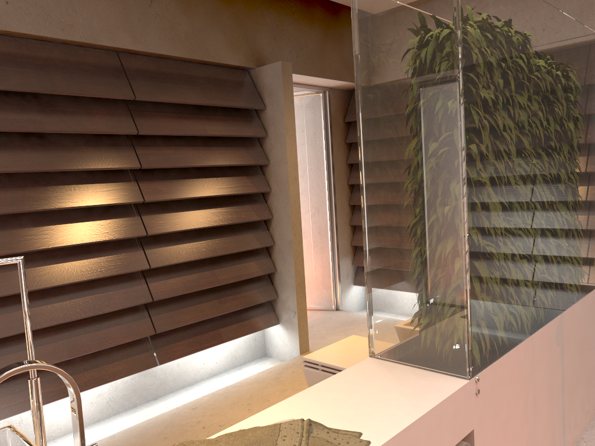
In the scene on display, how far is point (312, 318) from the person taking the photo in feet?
14.7

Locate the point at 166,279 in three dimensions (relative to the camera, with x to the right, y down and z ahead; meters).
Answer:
(-0.78, 0.33, 3.05)

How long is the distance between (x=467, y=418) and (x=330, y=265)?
3218mm

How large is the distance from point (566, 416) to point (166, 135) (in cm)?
252

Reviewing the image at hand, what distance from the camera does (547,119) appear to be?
192cm

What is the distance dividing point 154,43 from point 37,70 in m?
0.72

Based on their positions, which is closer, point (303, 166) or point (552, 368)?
point (552, 368)

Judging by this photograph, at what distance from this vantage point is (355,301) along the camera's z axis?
4867 mm

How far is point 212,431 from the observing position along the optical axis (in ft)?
8.37

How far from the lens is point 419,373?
1.55 meters

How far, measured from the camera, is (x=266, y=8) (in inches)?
143

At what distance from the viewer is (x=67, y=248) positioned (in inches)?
105

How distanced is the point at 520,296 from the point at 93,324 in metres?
2.12

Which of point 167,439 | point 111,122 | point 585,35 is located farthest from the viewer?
point 111,122

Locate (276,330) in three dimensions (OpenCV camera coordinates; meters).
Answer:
(-0.15, 0.78, 3.71)

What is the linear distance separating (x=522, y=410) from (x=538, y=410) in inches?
6.6

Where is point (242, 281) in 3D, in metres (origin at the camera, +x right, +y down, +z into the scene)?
(-0.38, 0.40, 3.53)

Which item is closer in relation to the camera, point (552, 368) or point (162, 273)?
point (552, 368)

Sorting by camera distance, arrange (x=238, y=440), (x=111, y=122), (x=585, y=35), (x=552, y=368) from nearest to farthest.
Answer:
(x=238, y=440) → (x=552, y=368) → (x=585, y=35) → (x=111, y=122)

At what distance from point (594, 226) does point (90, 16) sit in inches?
108

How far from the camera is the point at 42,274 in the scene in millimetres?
2522

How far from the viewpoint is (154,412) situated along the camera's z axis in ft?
9.75
